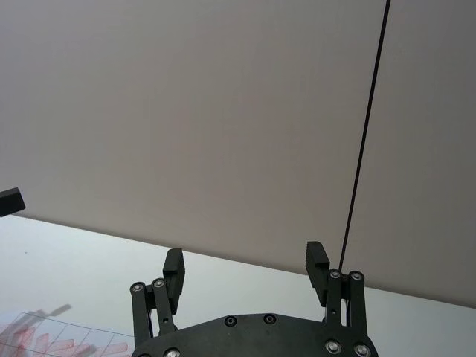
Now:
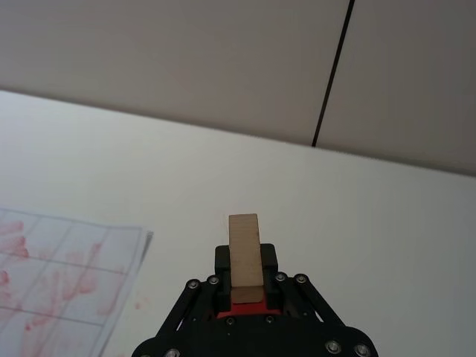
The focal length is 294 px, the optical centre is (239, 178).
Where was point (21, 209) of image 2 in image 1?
[115, 333]
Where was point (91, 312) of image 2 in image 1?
out of view
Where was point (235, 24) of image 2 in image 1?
[272, 194]
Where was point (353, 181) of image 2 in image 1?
[369, 311]
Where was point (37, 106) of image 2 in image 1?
[119, 245]
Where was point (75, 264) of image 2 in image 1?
out of view
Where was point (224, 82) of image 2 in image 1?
[263, 230]
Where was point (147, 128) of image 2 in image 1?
[203, 264]
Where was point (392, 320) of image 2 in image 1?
out of view
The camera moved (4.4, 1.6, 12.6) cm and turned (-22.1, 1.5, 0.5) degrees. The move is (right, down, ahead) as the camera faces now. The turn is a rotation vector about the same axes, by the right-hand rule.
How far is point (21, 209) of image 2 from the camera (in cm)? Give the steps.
In image 1: (115, 333)
Lens distortion: small
Corrected for the turn = (115, 333) rotated by (22.1, -1.5, -0.5) degrees = (121, 209)
Shift in x = 121 - 21 = 100 px
Pixels from centre = 121 - 239 = -118 px
Depth = (focal length * move right - pixels from centre * move ahead) / shift = (294 * 4.4 - (-118) * 12.6) / 100 = (1293.6 - (-1486.8)) / 100 = 2780.4 / 100 = 27.8 cm
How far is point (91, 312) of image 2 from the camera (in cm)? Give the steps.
In image 1: out of view, so can't triangulate
Estimated depth: about 22.1 cm
